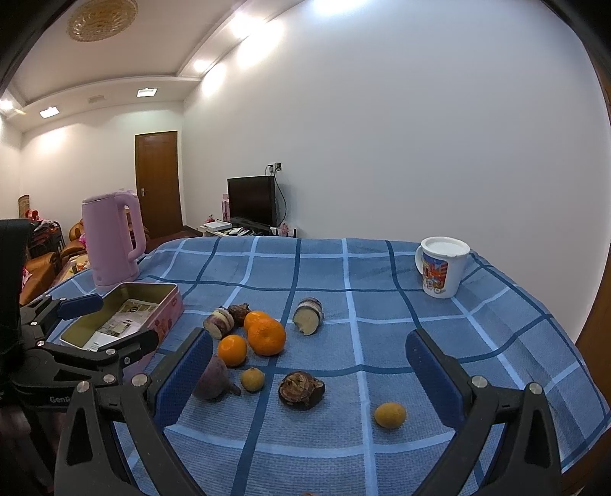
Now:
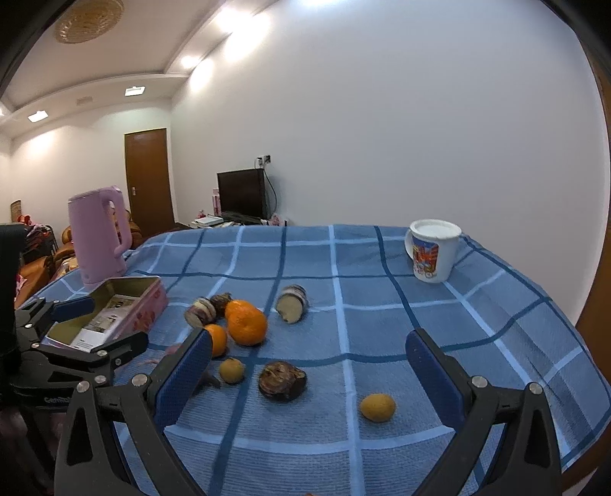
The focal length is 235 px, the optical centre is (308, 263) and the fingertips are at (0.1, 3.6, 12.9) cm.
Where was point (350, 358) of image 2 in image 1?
[364, 369]
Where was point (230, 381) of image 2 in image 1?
[251, 389]
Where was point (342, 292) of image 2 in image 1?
[355, 305]
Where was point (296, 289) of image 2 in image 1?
[313, 302]
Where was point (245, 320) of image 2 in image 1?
[265, 331]
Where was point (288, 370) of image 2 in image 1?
[308, 380]
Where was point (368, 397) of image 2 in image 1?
[381, 406]
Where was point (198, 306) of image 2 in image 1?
[216, 316]
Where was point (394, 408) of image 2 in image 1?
[404, 416]
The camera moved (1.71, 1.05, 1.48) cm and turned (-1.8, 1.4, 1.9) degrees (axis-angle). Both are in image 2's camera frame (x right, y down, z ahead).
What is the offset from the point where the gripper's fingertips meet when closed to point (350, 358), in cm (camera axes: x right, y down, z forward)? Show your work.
Same point in image 1: (364, 369)
Lens distortion: too large to triangulate
Depth by eye: about 23.6 cm
Right of the camera: about 4.5 cm
Down from the camera: about 10.3 cm
Offset = (right, down, depth) - fingertips = (4.5, 10.3, 23.6) - (0.1, 3.6, 12.9) = (4.4, 6.7, 10.7) cm
Between the fingers? no
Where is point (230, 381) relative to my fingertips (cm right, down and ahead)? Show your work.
Same point in image 1: (251, 389)
Lens distortion: too large to triangulate
Depth by eye: about 20.6 cm
Right of the camera: about -7.8 cm
Down from the camera: about 11.9 cm
Offset = (right, down, depth) - fingertips = (-7.8, 11.9, 20.6) - (0.1, 3.6, 12.9) = (-7.9, 8.3, 7.7) cm
Between the fingers? no
